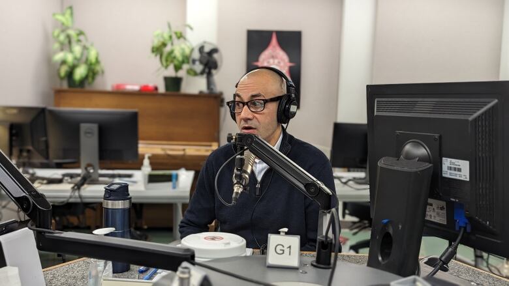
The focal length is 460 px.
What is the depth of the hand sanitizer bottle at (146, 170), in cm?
306.2
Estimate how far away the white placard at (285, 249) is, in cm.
97.9
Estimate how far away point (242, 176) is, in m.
1.008
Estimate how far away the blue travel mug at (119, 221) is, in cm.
120.0
